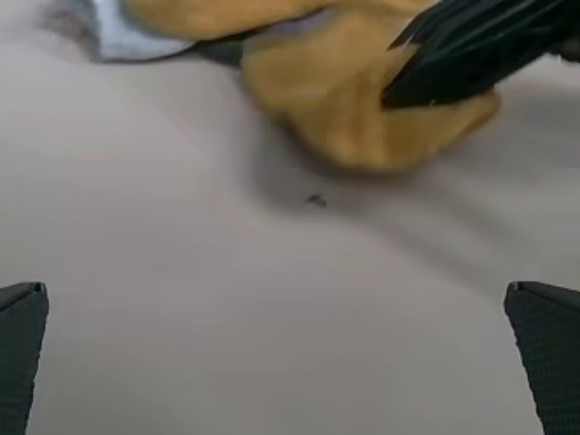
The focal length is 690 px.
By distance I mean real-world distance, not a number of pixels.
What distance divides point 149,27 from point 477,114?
0.558ft

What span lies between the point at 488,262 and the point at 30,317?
0.16m

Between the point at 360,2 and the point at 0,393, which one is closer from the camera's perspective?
the point at 0,393

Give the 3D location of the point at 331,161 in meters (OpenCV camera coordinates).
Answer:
(0.015, -0.021, 0.269)

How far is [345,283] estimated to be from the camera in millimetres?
209

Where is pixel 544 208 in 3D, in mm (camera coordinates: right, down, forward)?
(89, -3, 253)

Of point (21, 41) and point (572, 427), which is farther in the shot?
point (21, 41)

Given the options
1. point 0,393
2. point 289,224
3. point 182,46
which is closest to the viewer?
point 0,393

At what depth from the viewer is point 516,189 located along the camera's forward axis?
0.26 meters

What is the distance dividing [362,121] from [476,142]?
2.37 inches

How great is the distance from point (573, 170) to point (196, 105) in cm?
15.5

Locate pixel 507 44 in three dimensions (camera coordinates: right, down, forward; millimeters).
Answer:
(72, -57, 242)

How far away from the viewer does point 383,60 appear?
258mm

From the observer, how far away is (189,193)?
24.6 cm

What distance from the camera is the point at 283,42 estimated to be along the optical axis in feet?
1.12

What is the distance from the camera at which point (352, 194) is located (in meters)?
0.25

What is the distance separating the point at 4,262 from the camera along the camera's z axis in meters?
0.21

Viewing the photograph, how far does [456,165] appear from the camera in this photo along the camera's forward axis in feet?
0.89

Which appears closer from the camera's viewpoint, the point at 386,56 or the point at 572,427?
the point at 572,427

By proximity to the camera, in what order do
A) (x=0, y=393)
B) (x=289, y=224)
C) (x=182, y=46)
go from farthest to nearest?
(x=182, y=46) → (x=289, y=224) → (x=0, y=393)

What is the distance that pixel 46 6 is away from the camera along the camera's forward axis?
1.320 ft
